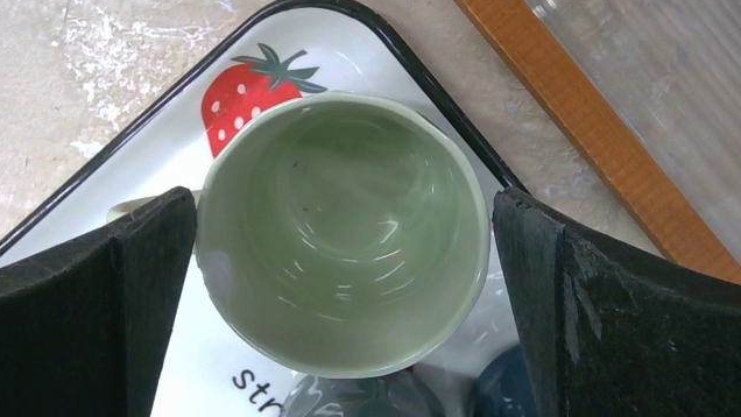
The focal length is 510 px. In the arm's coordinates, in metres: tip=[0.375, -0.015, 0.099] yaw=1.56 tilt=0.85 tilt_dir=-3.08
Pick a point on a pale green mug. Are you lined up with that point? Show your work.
Pale green mug: pixel (345, 231)
Going straight down, the gripper lands at: (356, 178)
Error right in the image: about -0.005 m
Error up in the image: about -0.021 m
Image right, in the arm's axes = (cos(yaw), sin(yaw)) = (cos(1.56), sin(1.56)) = (0.011, 1.000)
Image up, in the arm's axes = (-sin(yaw), cos(yaw)) = (-1.000, 0.011)
Move = error right * image right + error up * image up = -0.005 * (0.011, 1.000) + (-0.021) * (-1.000, 0.011) = (0.021, -0.005) m
Goal = tip + move = (0.375, -0.015) + (0.021, -0.005) = (0.396, -0.020) m
Distance to move = sqrt(0.021^2 + (-0.005)^2) = 0.022 m
Lined up (within 0.02 m)? 0.022 >= 0.02, so no
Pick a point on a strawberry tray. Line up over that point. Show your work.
Strawberry tray: pixel (317, 43)
Going straight down, the gripper lands at: (356, 178)
Error right in the image: about -0.020 m
Error up in the image: about 0.057 m
Image right, in the arm's axes = (cos(yaw), sin(yaw)) = (cos(1.56), sin(1.56)) = (0.011, 1.000)
Image up, in the arm's axes = (-sin(yaw), cos(yaw)) = (-1.000, 0.011)
Move = error right * image right + error up * image up = -0.020 * (0.011, 1.000) + 0.057 * (-1.000, 0.011) = (-0.057, -0.019) m
Goal = tip + move = (0.375, -0.015) + (-0.057, -0.019) = (0.318, -0.034) m
Distance to move = sqrt((-0.057)^2 + (-0.019)^2) = 0.060 m
Already lined up (within 0.02 m)? 0.060 >= 0.02, so no
